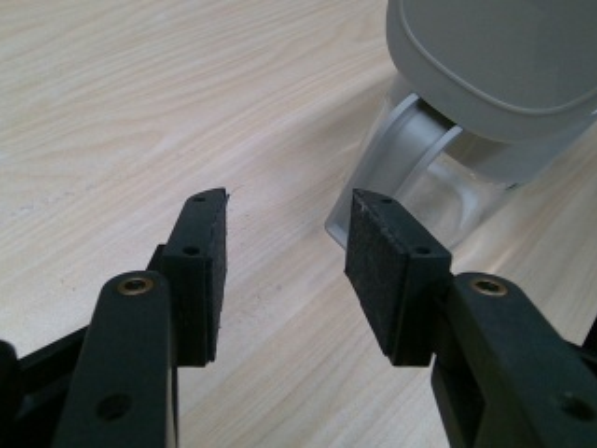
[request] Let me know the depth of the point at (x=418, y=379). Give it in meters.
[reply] In this image, the depth of the point at (x=418, y=379) is roughly 0.186 meters.
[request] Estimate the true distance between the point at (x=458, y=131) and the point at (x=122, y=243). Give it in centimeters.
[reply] As the crow flies, the point at (x=458, y=131) to the point at (x=122, y=243) is 15.2 centimeters.
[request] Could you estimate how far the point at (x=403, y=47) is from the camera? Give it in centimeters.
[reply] The point at (x=403, y=47) sits 14.3 centimeters from the camera.
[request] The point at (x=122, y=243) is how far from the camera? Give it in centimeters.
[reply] Along the camera's viewing axis, the point at (x=122, y=243) is 18.8 centimeters out.
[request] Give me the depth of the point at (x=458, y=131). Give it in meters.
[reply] The point at (x=458, y=131) appears at a camera distance of 0.145 meters.
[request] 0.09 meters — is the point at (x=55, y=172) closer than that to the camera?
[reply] No.
